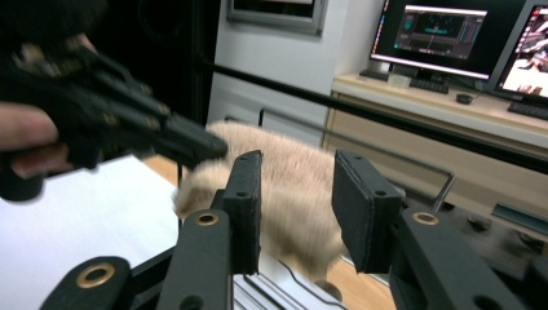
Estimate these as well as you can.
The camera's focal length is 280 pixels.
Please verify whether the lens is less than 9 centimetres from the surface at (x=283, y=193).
No

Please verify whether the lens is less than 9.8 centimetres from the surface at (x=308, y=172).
No

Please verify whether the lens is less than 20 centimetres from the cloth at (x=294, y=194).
Yes

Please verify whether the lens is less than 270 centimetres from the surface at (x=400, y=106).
Yes

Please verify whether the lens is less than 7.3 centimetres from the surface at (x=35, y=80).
No

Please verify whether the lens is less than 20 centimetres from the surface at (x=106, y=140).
Yes

